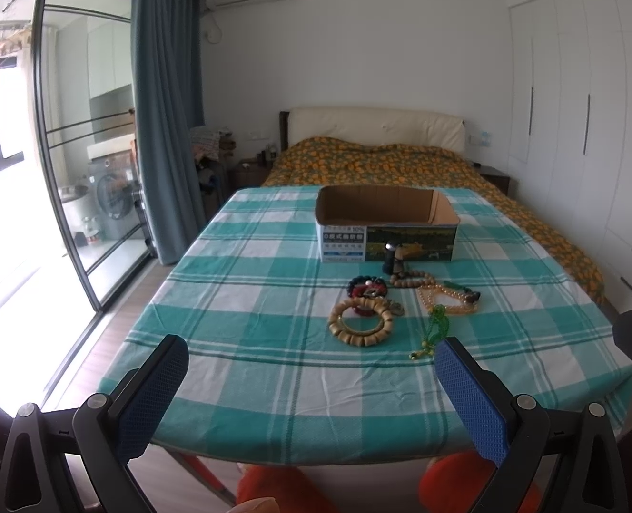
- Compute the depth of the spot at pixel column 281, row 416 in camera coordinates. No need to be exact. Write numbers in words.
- Thirty centimetres.
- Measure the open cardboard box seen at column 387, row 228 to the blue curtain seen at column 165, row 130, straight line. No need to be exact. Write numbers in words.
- One hundred eighty-one centimetres.
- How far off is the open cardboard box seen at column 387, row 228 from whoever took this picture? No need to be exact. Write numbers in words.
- Fifty-four centimetres.
